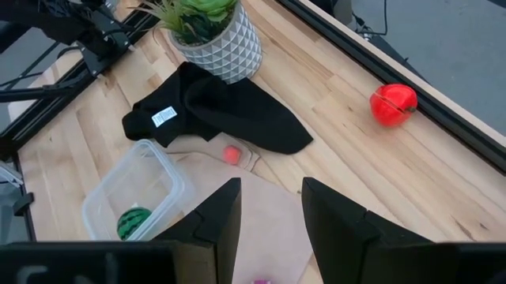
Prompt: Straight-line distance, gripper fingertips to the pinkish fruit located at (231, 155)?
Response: 336 mm.

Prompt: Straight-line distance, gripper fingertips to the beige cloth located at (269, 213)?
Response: 305 mm.

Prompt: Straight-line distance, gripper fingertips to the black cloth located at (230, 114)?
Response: 338 mm.

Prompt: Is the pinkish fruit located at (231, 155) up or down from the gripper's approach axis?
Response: Down.

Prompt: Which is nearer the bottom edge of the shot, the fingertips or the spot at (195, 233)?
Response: The spot at (195, 233).

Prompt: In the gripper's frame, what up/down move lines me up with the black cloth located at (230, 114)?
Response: Down: 53 mm.

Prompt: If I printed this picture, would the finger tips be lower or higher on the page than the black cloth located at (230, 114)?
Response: Lower.

